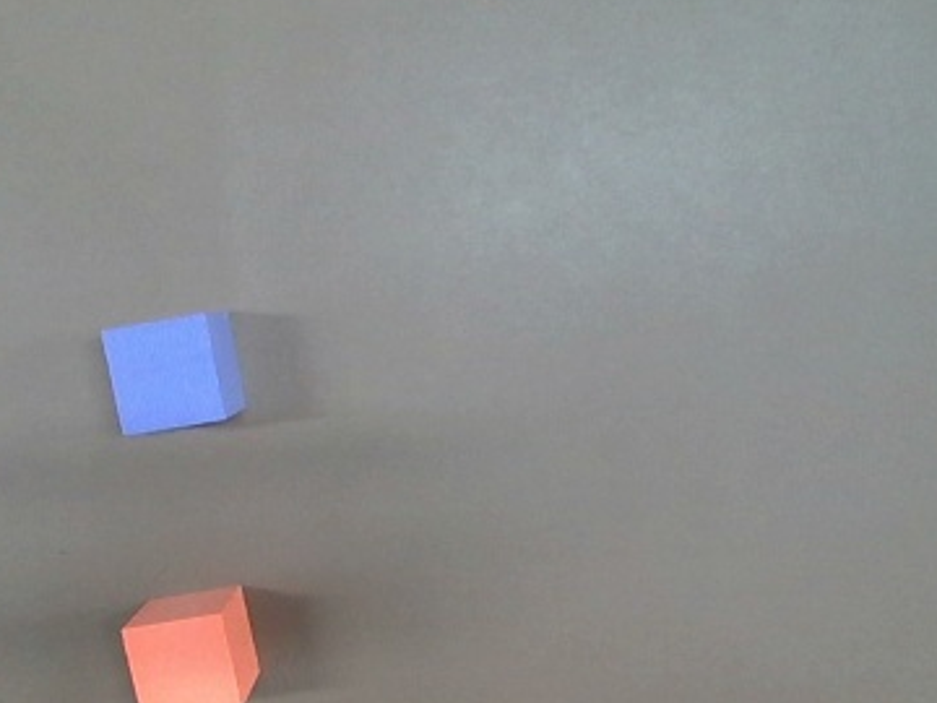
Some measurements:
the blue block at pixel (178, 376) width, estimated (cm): 7
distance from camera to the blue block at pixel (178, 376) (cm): 56
